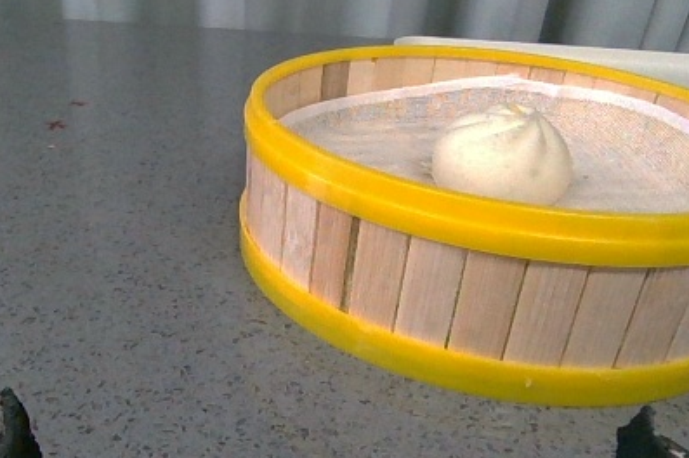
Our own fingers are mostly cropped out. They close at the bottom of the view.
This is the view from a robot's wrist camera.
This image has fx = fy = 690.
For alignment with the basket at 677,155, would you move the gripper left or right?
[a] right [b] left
a
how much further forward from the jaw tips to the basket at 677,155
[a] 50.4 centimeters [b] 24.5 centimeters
b
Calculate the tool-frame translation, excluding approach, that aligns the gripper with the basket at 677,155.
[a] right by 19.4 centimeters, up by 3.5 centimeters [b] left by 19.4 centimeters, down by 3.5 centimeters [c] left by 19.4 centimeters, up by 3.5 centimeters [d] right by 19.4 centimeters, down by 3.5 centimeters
d
